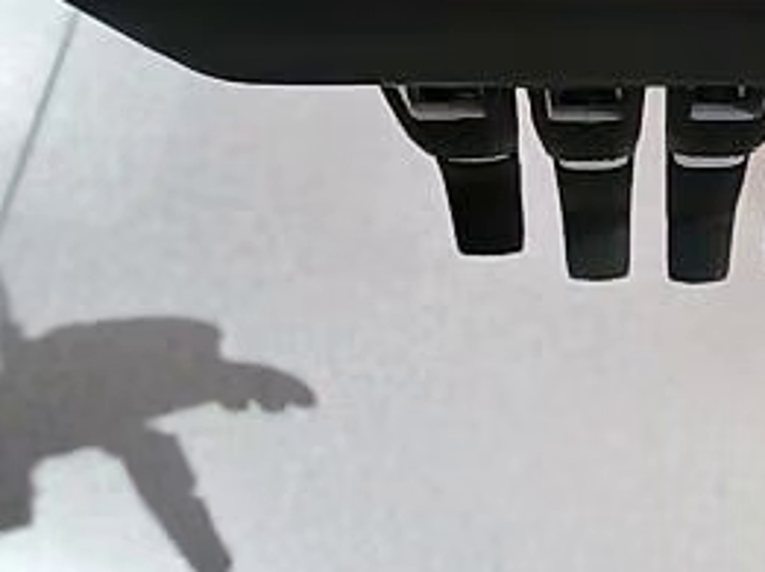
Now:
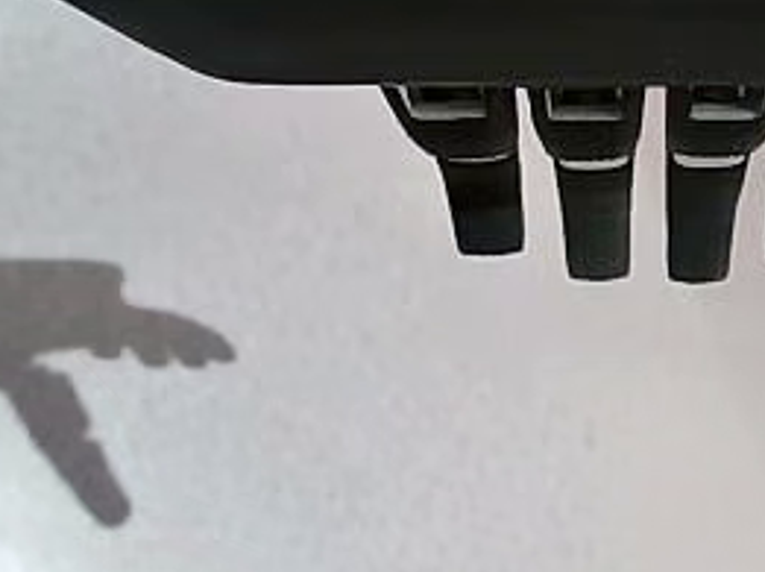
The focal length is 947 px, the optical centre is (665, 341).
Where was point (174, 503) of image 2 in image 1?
[334, 570]
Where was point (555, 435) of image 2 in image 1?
[687, 489]
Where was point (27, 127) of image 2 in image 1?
[191, 219]
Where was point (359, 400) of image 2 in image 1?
[500, 463]
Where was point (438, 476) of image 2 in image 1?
[578, 535]
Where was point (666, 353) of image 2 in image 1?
out of view
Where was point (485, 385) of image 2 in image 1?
[617, 442]
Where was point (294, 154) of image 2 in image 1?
[429, 227]
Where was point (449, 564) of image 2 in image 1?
out of view
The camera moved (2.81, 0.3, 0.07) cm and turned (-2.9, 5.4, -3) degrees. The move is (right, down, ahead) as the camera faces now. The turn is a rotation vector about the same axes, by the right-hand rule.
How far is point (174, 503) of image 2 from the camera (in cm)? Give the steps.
Same point in image 1: (334, 570)
Lens distortion: small
Corrected for the turn = (334, 570) rotated by (2.9, -5.4, 3) degrees = (224, 507)
Shift in x = 224 - 174 = 50 px
Pixels from centre = 224 - 665 = -441 px
Depth = (focal length * move right - pixels from centre * move ahead) / shift = (947 * 2.81 - (-441) * 0.07) / 50 = (2661.07 - (-30.87)) / 50 = 2691.94 / 50 = 53.8 cm
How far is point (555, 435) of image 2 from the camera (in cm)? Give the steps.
Same point in image 1: (687, 489)
Lens distortion: small
Corrected for the turn = (687, 489) rotated by (2.9, -5.4, 3) degrees = (591, 439)
Shift in x = 591 - 555 = 36 px
Pixels from centre = 591 - 665 = -74 px
Depth = (focal length * move right - pixels from centre * move ahead) / shift = (947 * 2.81 - (-74) * 0.07) / 36 = (2661.07 - (-5.18)) / 36 = 2666.25 / 36 = 74.1 cm
